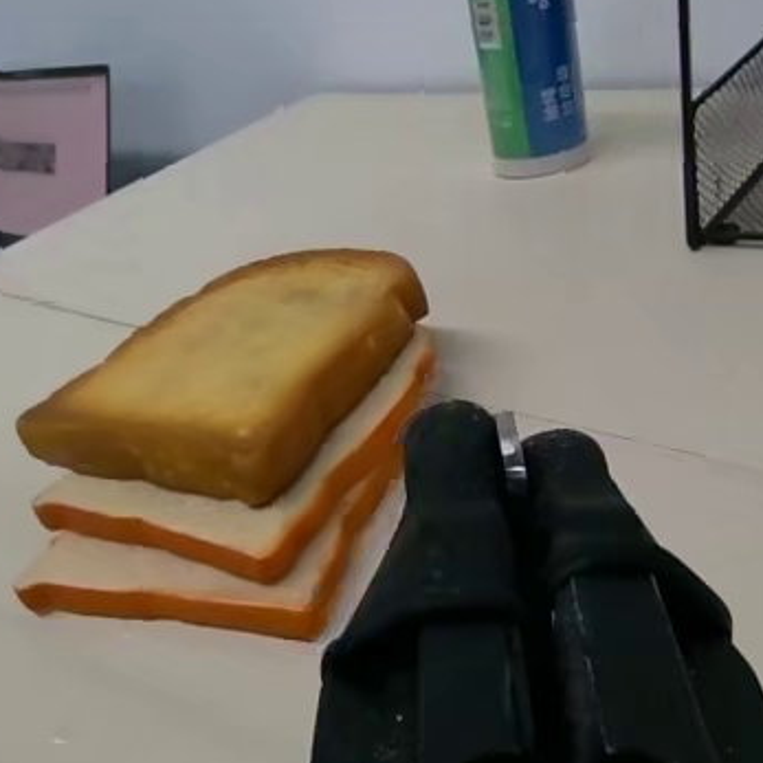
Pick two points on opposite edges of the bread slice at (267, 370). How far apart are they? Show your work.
Actual size ≈ 13.6 cm
Edge pixels: (119, 478), (409, 267)
Size in the image = sqrt((409 - 119)^2 + (478 - 267)^2) = 359 px
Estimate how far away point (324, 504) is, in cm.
27.3
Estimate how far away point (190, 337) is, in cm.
33.4
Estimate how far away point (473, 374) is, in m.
0.355
